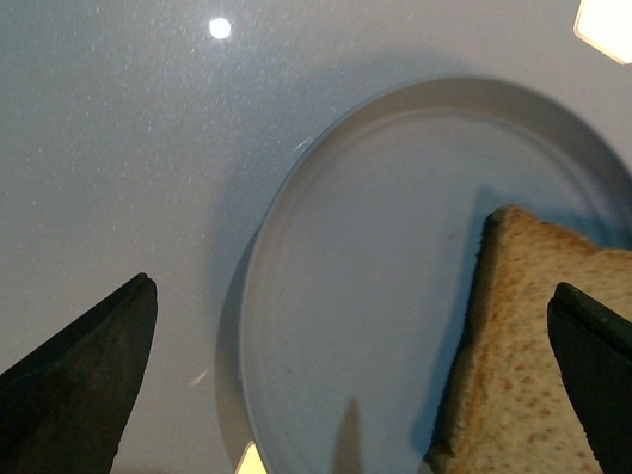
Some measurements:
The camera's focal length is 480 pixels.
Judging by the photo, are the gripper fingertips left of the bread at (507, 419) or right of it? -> left
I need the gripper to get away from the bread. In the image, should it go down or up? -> up
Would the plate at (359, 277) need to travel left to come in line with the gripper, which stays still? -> yes
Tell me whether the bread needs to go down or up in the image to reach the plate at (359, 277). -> up
